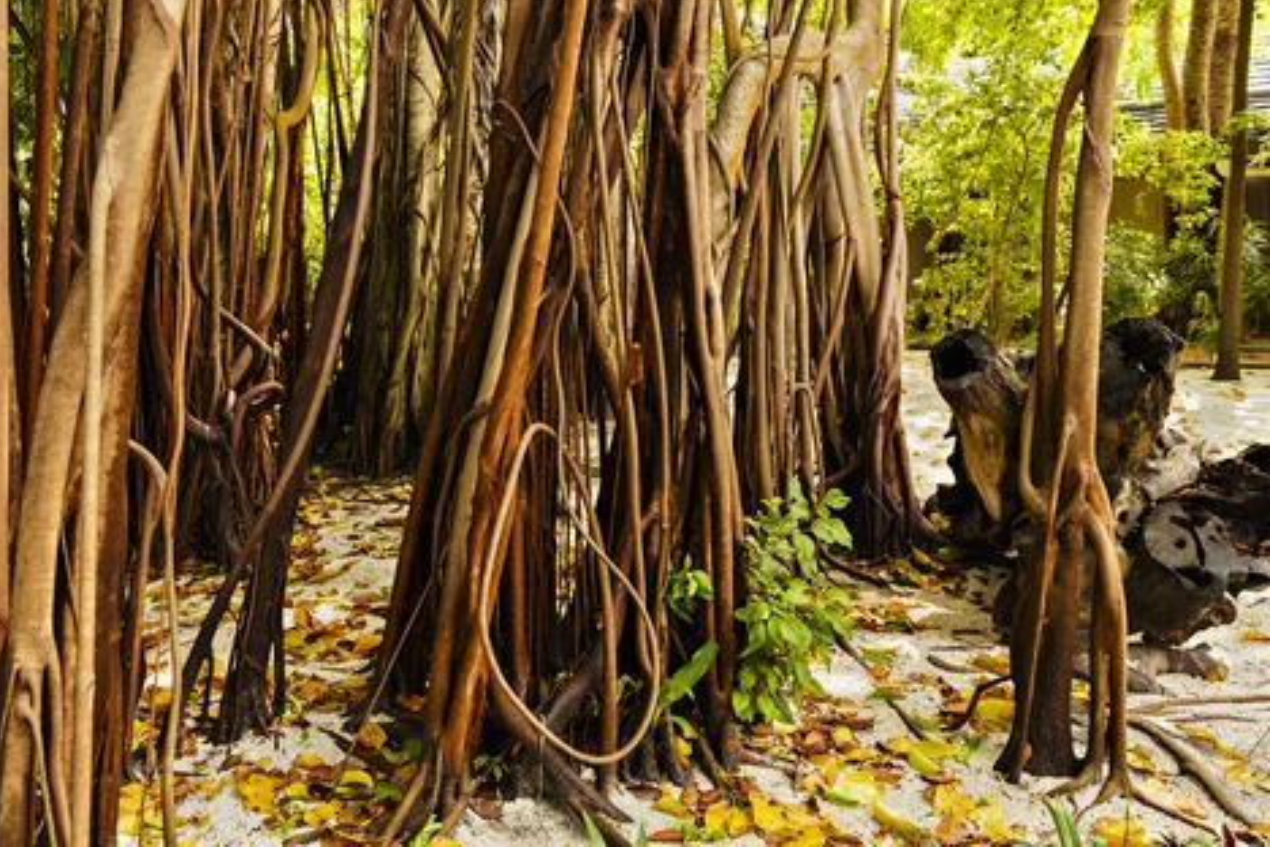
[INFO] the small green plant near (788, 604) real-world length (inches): 20.2
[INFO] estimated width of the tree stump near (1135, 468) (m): 1.134
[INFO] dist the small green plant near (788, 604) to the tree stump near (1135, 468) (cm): 160.9
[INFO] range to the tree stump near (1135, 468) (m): 4.439
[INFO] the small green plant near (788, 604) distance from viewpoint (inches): 134.0
